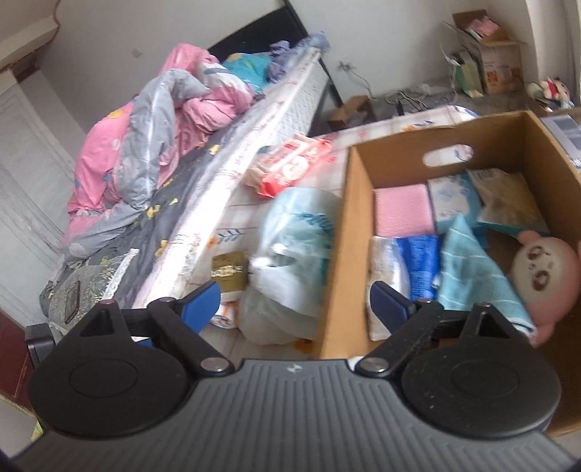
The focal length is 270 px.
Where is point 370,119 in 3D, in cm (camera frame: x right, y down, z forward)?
(44.9, -61.4, 149.8)

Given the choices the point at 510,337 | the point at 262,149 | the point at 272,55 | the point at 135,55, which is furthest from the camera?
the point at 135,55

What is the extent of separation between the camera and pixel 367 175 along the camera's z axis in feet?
1.363

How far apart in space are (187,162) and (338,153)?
30.61 inches

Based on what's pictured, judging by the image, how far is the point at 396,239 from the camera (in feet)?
1.072

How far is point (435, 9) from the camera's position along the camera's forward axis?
1.173 meters

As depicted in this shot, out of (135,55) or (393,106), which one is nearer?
(393,106)

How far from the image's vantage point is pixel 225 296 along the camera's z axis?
1.213ft

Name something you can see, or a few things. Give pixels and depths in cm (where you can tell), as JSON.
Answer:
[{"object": "teal towel", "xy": [476, 269], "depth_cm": 24.9}, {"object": "blue-white pack", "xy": [399, 269], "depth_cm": 29.5}, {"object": "cardboard box", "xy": [336, 254], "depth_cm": 26.6}, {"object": "pink plush", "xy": [545, 272]}]

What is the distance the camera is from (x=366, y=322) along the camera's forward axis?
0.298 metres

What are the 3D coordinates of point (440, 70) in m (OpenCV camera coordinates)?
(1.013, -1.057, 1.484)

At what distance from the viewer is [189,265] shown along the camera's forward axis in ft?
1.797

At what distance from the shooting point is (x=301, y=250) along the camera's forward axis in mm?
312

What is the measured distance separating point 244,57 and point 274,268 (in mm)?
1504

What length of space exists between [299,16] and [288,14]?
8.6cm

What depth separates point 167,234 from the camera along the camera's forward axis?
0.649 m

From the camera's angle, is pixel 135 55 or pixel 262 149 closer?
pixel 262 149

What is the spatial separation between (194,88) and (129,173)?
1.513ft
